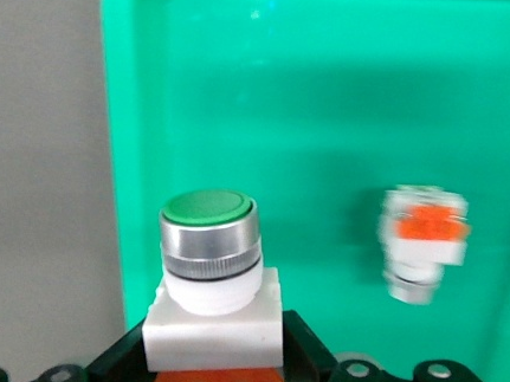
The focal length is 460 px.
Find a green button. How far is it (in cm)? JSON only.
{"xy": [207, 207], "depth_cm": 12.9}
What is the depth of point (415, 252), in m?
0.247
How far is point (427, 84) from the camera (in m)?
0.241
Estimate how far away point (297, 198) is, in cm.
27.0
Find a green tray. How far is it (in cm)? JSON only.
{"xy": [307, 71], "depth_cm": 24.2}
